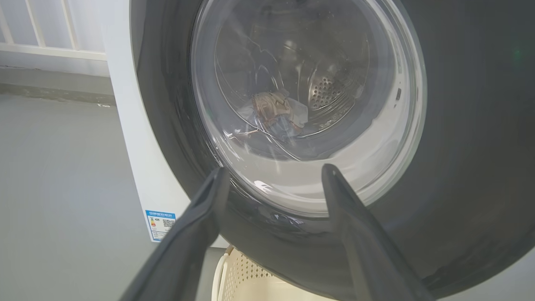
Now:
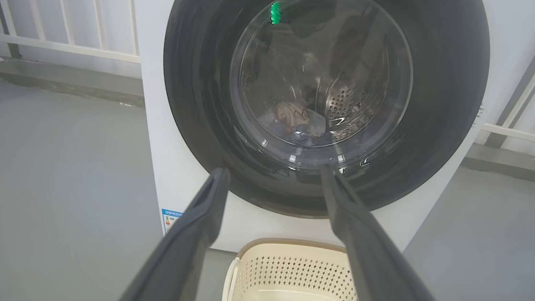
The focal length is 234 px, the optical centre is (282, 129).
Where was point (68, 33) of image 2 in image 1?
[37, 34]
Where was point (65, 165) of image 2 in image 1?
[43, 172]
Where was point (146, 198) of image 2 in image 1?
[131, 201]
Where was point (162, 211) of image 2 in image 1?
[146, 213]
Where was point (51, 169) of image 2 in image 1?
[28, 177]
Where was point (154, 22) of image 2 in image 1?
[115, 12]
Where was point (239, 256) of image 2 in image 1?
[228, 252]
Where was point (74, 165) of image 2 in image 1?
[53, 171]
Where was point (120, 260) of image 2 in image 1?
[105, 266]
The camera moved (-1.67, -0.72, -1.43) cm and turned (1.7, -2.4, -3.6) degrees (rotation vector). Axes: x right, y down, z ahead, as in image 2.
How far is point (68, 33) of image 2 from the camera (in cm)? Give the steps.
Same point in image 1: (37, 34)
Lens distortion: too large to triangulate
Depth by eye ≈ 99.4 cm
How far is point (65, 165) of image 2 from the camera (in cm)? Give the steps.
Same point in image 1: (43, 172)
Lens distortion: too large to triangulate
Depth by eye ≈ 76.2 cm
